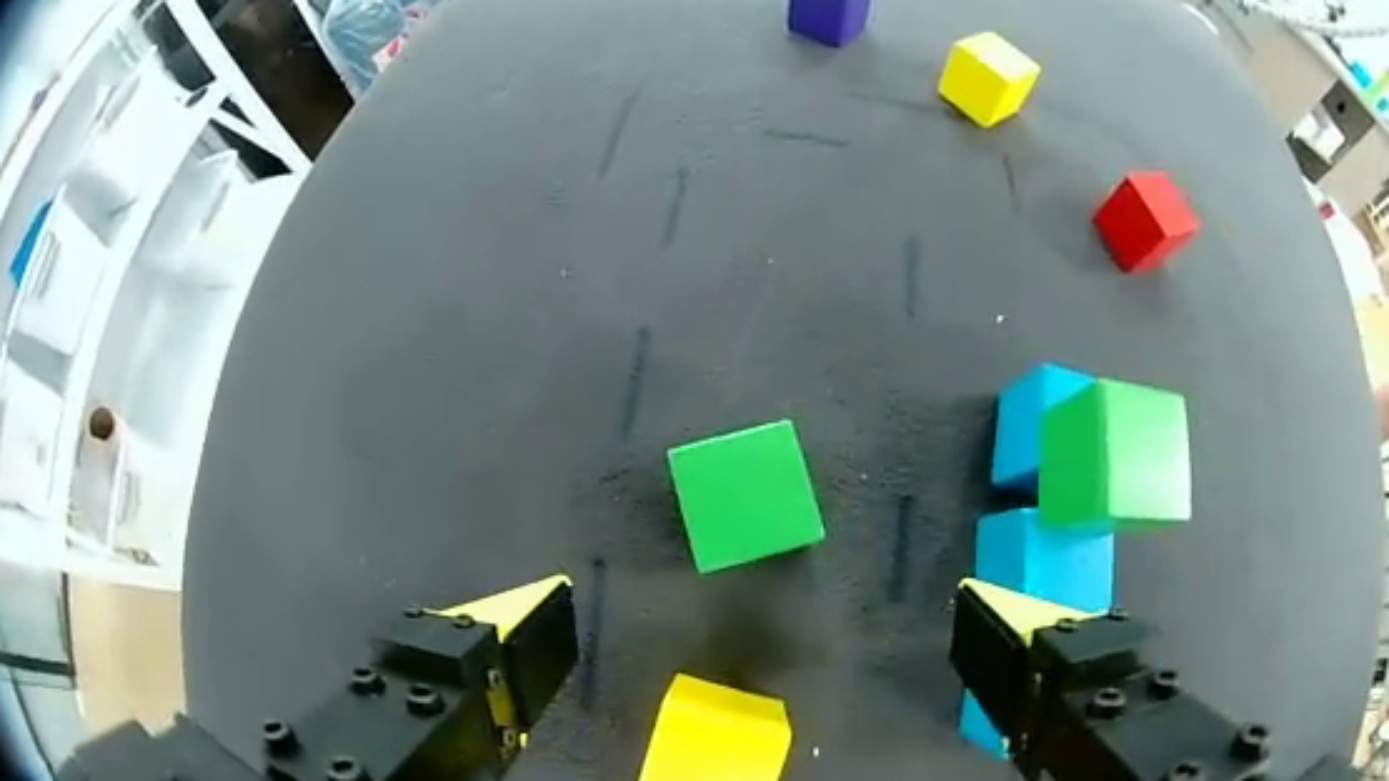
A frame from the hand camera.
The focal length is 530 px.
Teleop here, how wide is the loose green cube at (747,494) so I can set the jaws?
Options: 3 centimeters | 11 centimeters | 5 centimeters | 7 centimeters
3 centimeters
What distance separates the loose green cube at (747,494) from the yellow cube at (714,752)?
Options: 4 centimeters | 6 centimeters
6 centimeters
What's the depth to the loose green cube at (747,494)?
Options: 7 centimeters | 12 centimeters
12 centimeters
